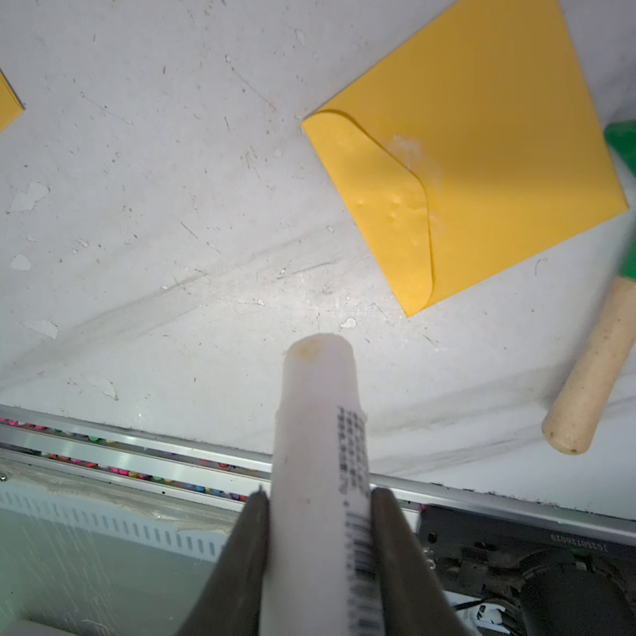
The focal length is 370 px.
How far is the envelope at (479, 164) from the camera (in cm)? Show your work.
Actual size ≈ 10.9 cm
Edges: (416, 34), (526, 258)
Size in pixels = √((526 − 416)² + (258 − 34)²) = 250 px
Distance = focal length × actual size / size in pixels = 370 × 10.9 / 250 = 16.1 cm
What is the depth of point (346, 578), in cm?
6.6
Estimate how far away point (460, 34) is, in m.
0.15
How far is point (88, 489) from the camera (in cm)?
33.4
